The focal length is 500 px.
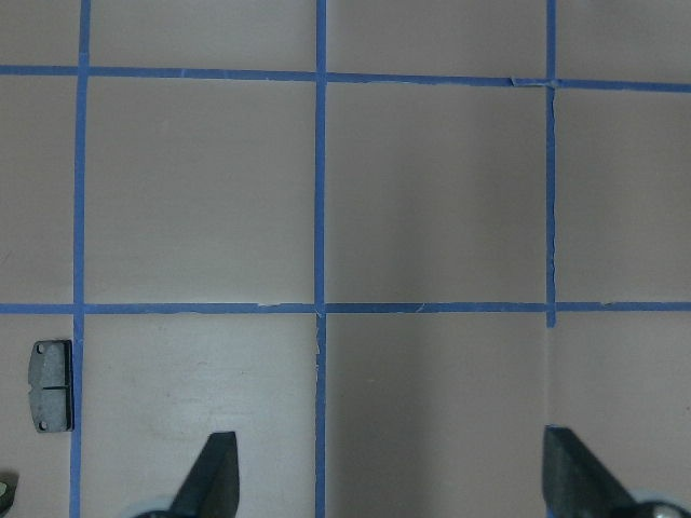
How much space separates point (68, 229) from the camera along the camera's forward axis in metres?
0.498

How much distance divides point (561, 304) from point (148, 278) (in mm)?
428

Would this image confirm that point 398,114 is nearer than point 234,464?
No

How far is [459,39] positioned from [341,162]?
182 mm

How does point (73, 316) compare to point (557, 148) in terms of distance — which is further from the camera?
point (557, 148)

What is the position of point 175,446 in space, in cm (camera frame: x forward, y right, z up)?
(49.9, -17.2, -18.5)

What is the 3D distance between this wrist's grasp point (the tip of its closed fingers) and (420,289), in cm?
36.6

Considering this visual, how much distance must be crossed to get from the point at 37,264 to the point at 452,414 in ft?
1.460

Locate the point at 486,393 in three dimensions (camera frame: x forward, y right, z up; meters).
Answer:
(0.521, 0.143, -0.138)

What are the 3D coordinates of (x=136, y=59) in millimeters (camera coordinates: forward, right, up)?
(507, -215, 204)

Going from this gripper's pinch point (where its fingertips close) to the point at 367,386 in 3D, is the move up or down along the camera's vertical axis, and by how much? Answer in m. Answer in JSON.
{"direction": "down", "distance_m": 0.072}

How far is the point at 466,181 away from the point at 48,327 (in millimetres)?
448

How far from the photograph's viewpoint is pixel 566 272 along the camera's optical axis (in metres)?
0.530

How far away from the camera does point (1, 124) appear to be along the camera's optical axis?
19.55 inches

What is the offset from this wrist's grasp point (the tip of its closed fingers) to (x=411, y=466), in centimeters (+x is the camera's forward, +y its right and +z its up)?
(35.3, 5.3, -15.4)

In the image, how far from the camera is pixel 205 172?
1.669 feet

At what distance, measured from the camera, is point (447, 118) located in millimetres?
527

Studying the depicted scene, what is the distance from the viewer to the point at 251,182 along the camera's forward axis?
0.512m

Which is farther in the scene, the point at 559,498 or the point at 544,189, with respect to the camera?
the point at 544,189

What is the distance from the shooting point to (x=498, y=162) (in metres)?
0.529

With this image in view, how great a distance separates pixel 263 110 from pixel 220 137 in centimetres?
5.2

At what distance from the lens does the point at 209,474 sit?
12.1 centimetres

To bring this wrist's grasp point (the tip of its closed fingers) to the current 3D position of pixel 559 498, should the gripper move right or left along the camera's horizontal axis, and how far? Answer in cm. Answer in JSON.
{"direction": "right", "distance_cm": 4.4}

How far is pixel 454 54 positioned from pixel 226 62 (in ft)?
0.779

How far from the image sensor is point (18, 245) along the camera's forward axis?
0.494 meters
